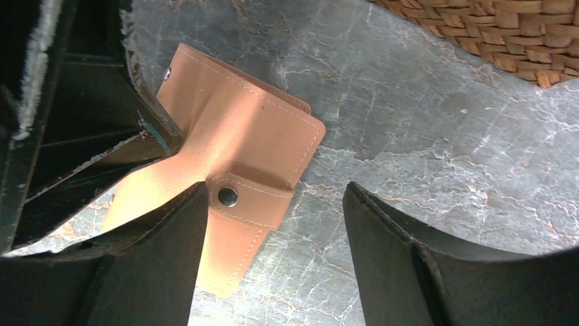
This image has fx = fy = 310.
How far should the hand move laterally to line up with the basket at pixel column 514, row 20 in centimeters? right 8.3
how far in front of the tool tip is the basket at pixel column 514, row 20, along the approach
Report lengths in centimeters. 2.2
